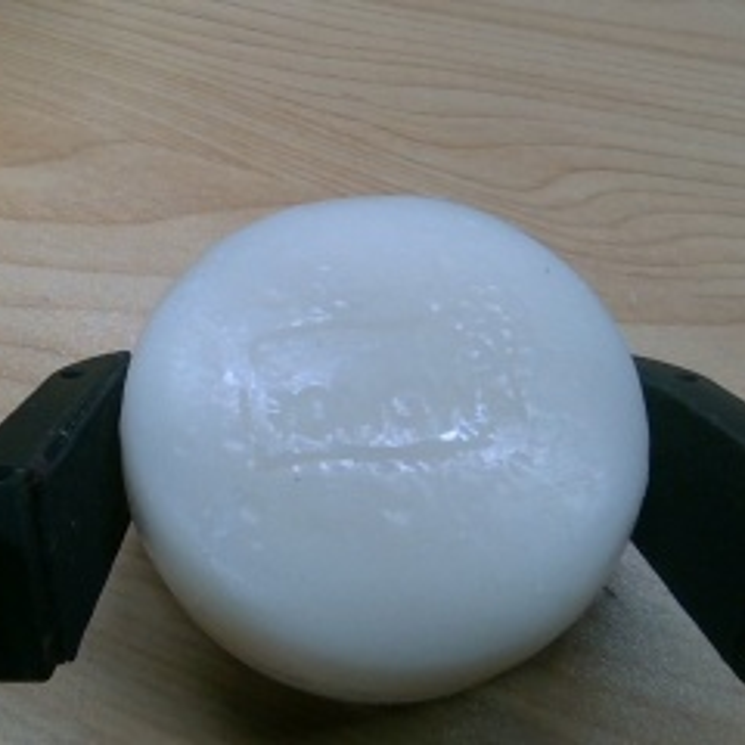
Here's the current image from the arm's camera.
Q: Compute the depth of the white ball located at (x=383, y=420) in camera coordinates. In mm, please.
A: The white ball located at (x=383, y=420) sits 73 millimetres from the camera.
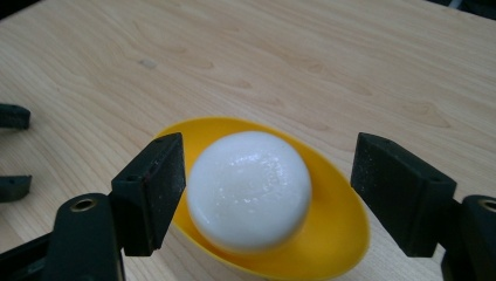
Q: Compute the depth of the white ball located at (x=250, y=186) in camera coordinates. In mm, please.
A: The white ball located at (x=250, y=186) sits 125 millimetres from the camera.
